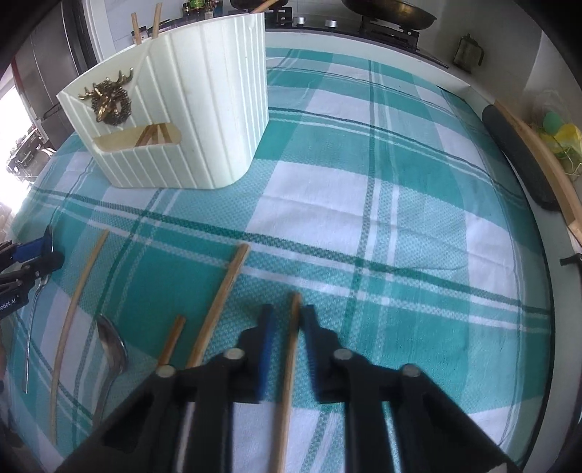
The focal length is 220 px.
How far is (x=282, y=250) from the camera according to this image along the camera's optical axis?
0.145 m

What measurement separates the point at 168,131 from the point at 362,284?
0.523 ft

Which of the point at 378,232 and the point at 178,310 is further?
the point at 378,232

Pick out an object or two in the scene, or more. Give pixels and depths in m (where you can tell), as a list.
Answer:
- cream ribbed utensil holder (204,108): 0.104 m
- small spoon (112,349): 0.094 m
- brass deer-head ornament (108,98)
- wooden chopstick (288,364): 0.114 m
- dark pan (389,14)
- longer chopstick (222,302): 0.127 m

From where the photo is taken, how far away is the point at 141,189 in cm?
17.2

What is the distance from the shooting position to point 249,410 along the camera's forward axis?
0.102m

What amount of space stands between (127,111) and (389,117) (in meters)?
0.283

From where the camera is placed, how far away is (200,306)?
0.128m

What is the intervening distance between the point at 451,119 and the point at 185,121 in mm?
400

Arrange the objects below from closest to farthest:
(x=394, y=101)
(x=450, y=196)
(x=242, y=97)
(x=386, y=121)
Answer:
1. (x=242, y=97)
2. (x=450, y=196)
3. (x=386, y=121)
4. (x=394, y=101)

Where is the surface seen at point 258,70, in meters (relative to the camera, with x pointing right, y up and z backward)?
(-0.023, 0.147, -0.136)

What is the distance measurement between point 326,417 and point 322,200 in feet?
0.480

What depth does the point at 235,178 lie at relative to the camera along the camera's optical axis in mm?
168

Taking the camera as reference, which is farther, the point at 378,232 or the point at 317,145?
the point at 317,145

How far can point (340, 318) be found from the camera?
126 mm

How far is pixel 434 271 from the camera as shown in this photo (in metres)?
0.137

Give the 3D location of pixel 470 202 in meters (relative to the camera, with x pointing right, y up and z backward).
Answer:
(0.189, 0.051, -0.169)

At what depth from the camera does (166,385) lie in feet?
0.188
